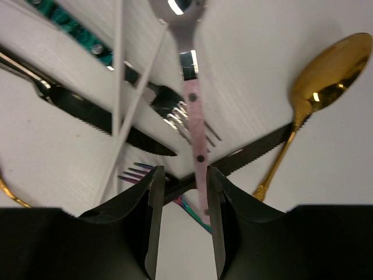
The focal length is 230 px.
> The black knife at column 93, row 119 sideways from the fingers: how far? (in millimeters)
left: 74
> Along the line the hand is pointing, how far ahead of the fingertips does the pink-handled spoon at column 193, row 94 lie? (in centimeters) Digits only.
4.9
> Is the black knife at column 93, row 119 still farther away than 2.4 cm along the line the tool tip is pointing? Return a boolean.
true
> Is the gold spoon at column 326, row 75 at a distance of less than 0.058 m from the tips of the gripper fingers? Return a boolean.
false
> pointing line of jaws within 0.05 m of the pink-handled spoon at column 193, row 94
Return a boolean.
true
